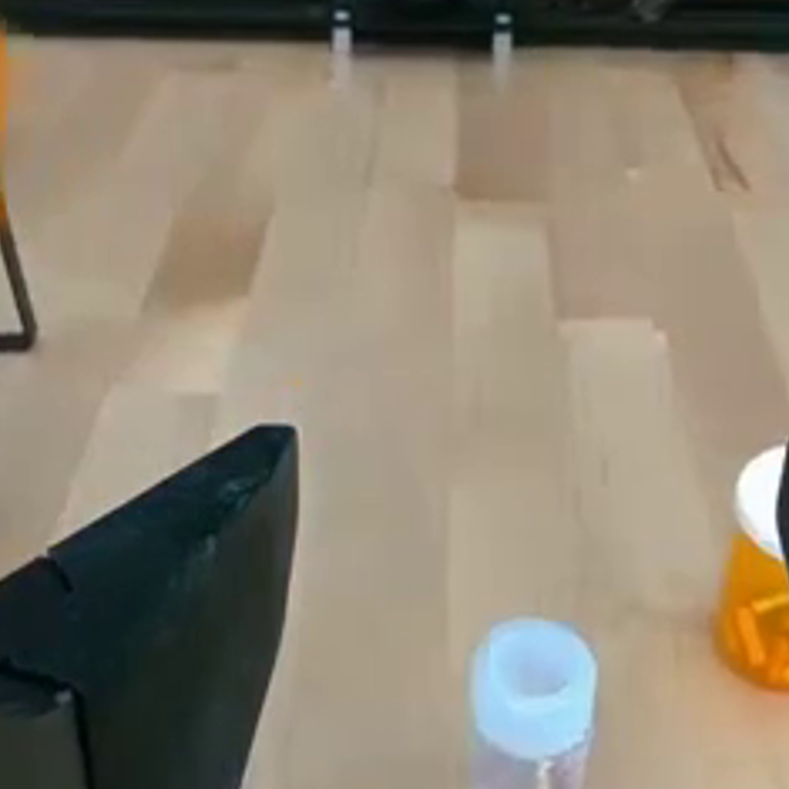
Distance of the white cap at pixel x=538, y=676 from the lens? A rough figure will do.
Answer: About 11 inches from the camera.
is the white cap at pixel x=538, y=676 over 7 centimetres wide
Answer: no
